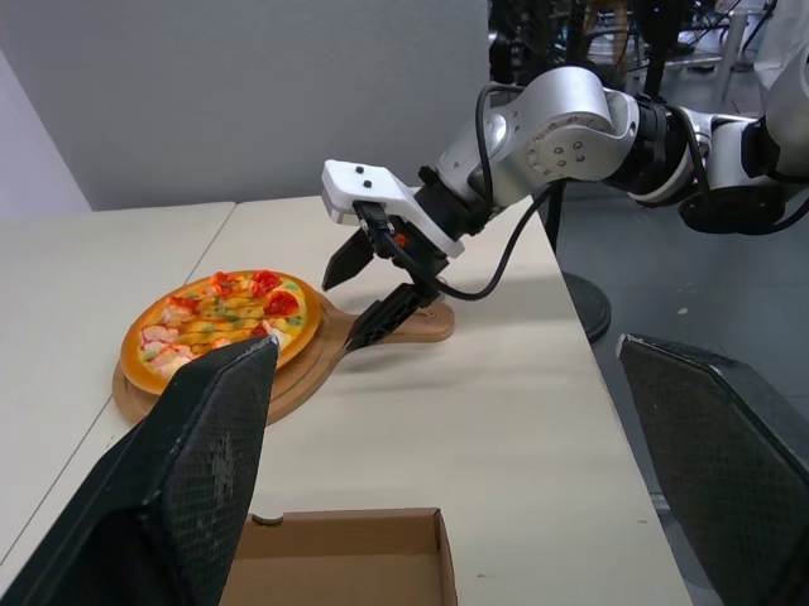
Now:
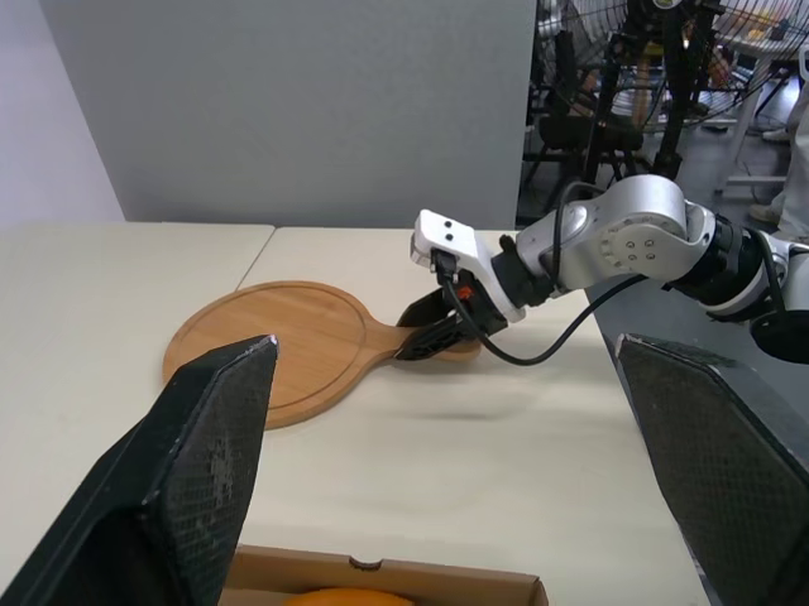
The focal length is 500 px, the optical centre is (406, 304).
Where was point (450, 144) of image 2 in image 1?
[404, 100]
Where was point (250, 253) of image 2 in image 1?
[210, 231]
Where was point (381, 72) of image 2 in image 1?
[324, 31]
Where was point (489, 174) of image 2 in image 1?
[448, 129]
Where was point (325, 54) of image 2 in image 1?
[264, 17]
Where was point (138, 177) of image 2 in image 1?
[94, 166]
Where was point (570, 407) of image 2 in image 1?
[527, 352]
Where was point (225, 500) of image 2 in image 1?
on the gripper
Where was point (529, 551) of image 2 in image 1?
[480, 497]
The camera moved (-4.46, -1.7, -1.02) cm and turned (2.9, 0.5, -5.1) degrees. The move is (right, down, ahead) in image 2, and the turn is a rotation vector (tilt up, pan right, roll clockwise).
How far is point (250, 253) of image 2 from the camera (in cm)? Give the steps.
Match in image 1: (210, 231)
Lens distortion: small
With the camera's turn undone = (210, 231) rotated by (-2.9, -0.5, 5.1) degrees = (212, 239)
Parallax in x = 212 - 250 = -38 px
Pixels from centre = 212 - 406 = -194 px
Depth = (focal length * move right - pixels from centre * move ahead) / parallax = (500 * (-4.46) - (-194) * (-1.02)) / (-38) = (-2230 - 197.88) / (-38) = -2427.88 / (-38) = 63.9 cm
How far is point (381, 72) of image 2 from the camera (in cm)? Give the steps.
Match in image 1: (324, 31)
Lens distortion: small
With the camera's turn undone = (324, 31) rotated by (-2.9, -0.5, 5.1) degrees = (345, 56)
Parallax in x = 345 - 381 = -36 px
Pixels from centre = 345 - 406 = -61 px
Depth = (focal length * move right - pixels from centre * move ahead) / parallax = (500 * (-4.46) - (-61) * (-1.02)) / (-36) = (-2230 - 62.22) / (-36) = -2292.22 / (-36) = 63.7 cm
